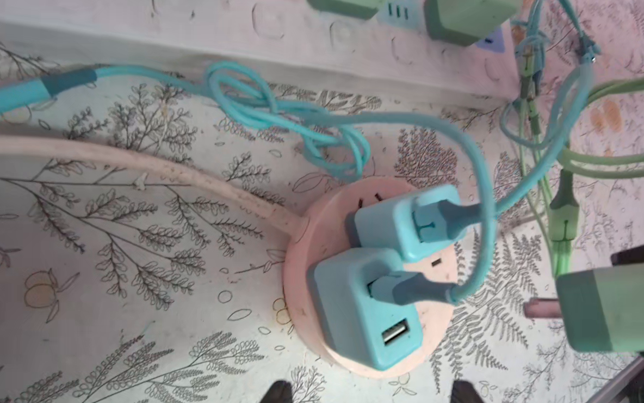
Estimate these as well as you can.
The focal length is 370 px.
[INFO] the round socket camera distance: 0.187 m
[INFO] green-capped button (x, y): No green-capped button visible
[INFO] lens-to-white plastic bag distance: White plastic bag not found
